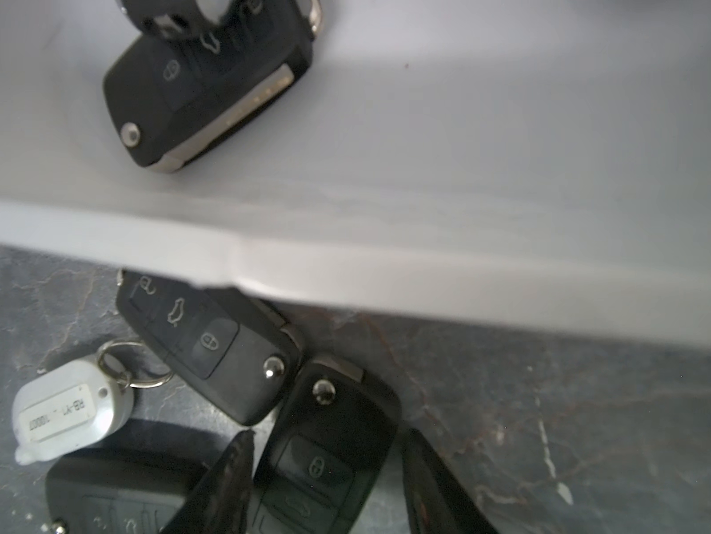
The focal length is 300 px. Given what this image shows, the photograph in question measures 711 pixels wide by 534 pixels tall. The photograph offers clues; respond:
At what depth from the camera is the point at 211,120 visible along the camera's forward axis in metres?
0.08

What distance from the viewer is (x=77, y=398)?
10.1 centimetres

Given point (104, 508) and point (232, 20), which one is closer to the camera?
point (232, 20)

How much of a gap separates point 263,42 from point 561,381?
120 mm

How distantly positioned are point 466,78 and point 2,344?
0.682ft

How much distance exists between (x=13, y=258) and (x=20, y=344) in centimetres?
3.5

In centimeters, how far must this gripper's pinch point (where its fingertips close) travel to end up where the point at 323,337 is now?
2.9

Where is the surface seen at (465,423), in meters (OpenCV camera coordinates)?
(0.034, 0.045, 0.096)

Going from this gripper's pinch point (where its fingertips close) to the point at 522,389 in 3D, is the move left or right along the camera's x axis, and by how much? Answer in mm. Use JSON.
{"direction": "right", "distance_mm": 57}

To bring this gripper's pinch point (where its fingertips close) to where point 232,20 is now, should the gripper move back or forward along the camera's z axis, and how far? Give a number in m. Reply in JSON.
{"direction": "back", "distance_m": 0.019}

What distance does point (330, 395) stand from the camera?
0.08 m

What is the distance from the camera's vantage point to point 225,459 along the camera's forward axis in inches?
2.93

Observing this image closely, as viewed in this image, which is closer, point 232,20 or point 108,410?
point 232,20

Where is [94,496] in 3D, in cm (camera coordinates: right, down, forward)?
(-9.2, 7.6, 9.7)

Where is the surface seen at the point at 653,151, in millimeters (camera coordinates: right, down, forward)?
(73, -27, 81)

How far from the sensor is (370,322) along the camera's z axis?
98 mm

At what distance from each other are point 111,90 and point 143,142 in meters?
0.02

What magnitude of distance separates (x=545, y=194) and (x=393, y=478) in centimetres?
9.3

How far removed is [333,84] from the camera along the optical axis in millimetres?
89

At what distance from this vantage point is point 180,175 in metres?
0.10

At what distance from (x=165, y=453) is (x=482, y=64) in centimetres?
16.5

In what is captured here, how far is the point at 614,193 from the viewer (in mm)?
83

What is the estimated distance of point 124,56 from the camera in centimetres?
8.3

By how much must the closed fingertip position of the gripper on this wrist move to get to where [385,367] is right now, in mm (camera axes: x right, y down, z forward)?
(17, -20, 3)
